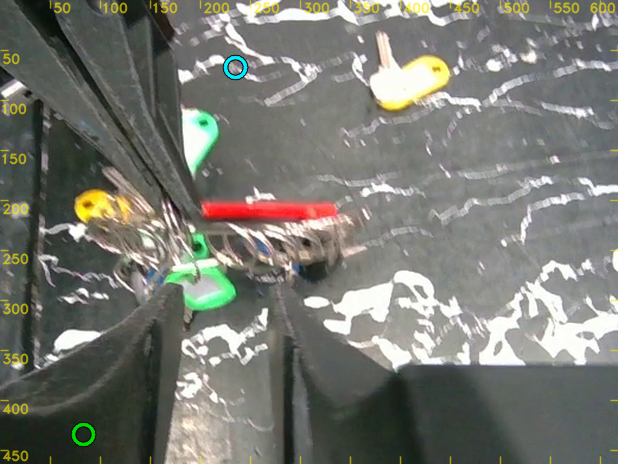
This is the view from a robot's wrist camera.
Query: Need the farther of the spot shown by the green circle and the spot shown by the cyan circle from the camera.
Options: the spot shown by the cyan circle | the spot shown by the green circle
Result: the spot shown by the cyan circle
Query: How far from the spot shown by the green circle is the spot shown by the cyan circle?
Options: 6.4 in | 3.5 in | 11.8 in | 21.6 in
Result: 11.8 in
